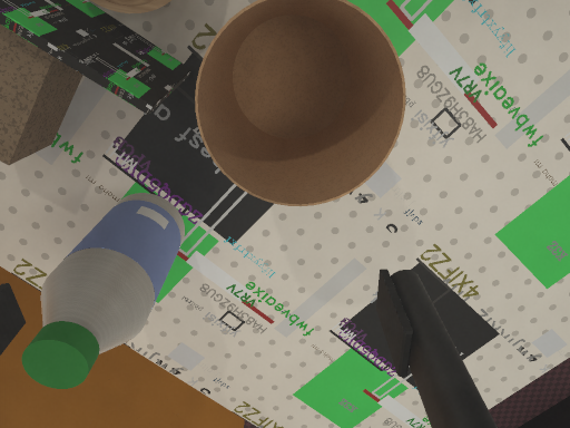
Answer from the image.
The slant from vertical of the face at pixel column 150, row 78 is 13°.
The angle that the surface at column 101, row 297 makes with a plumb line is 30°.
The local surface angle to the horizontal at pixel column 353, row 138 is 89°.
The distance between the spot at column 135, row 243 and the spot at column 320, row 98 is 154 millimeters.
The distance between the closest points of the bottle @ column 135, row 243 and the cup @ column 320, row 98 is 87 millimeters.
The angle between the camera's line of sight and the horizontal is 66°.
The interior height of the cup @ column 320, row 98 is 115 millimeters.
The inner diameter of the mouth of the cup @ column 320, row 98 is 85 millimeters.
